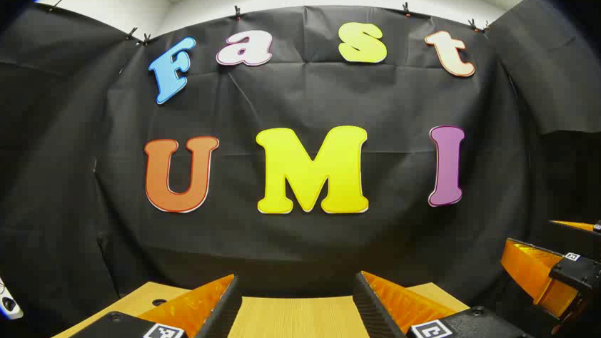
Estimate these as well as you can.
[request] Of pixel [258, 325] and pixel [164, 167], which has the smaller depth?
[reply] pixel [258, 325]
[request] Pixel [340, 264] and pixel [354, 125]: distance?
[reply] 19.3 in
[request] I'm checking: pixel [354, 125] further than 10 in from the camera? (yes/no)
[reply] yes
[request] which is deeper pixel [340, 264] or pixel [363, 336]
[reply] pixel [340, 264]
